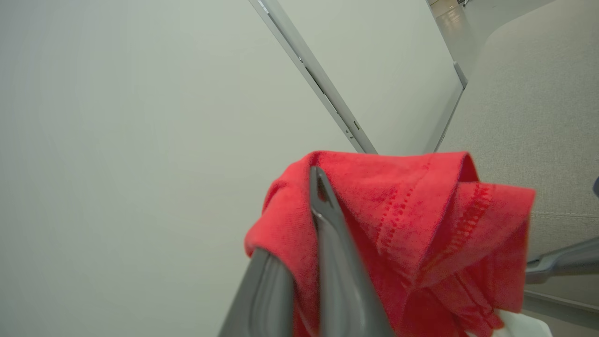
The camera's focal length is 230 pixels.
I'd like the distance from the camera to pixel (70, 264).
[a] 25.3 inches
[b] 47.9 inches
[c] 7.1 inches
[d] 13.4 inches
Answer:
[d]
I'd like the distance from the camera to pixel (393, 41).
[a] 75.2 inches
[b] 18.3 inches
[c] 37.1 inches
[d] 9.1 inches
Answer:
[c]
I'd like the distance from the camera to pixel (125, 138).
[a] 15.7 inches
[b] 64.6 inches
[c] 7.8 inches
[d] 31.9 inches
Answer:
[a]
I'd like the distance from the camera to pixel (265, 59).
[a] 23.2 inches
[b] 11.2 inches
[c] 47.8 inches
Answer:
[a]
